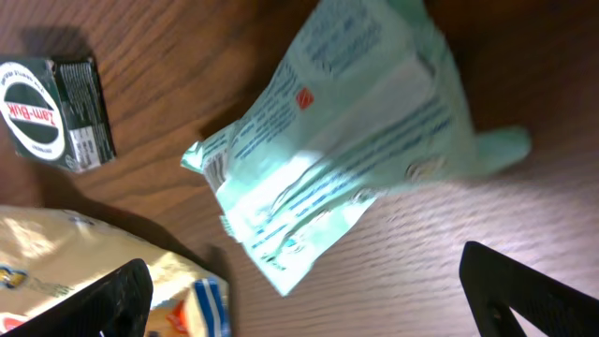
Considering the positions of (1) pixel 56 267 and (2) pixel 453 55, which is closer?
(2) pixel 453 55

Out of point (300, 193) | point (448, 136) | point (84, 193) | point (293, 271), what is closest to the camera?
point (448, 136)

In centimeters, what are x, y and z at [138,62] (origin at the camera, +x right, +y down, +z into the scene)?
(-8.4, -5.6, 16.0)

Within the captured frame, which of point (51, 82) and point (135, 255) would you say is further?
point (135, 255)

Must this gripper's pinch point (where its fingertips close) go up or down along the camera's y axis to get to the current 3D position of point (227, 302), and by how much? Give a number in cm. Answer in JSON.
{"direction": "down", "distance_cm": 5.4}

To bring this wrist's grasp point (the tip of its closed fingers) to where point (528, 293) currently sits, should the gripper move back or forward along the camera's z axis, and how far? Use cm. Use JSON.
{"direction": "back", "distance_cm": 3.0}

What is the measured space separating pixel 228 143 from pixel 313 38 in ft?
0.17

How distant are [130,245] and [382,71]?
0.647 feet

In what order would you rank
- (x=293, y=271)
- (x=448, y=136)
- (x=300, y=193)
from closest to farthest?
(x=448, y=136) → (x=300, y=193) → (x=293, y=271)

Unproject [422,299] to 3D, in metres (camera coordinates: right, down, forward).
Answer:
(0.058, 0.061, 0.140)

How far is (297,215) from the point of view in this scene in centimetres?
11.3

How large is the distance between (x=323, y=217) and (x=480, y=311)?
0.177ft

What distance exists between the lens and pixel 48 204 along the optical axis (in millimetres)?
255

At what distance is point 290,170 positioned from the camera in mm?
108

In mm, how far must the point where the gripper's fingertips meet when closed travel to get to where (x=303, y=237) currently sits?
24

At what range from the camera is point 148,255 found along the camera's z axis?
196mm

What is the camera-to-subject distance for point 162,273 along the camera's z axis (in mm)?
189

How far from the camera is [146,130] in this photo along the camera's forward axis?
17.5 cm

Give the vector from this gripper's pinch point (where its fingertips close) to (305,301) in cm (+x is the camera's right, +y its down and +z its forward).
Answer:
(0.5, 4.1, 7.6)

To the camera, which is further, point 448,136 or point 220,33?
point 220,33

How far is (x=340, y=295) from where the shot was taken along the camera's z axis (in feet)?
0.52

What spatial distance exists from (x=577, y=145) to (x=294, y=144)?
0.09 m

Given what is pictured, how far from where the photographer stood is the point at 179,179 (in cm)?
17.8

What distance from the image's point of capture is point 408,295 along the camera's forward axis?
5.58 inches

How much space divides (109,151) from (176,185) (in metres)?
0.05

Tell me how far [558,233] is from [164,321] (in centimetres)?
19.8

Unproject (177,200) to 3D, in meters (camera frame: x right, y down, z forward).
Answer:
(-0.073, 0.021, 0.185)
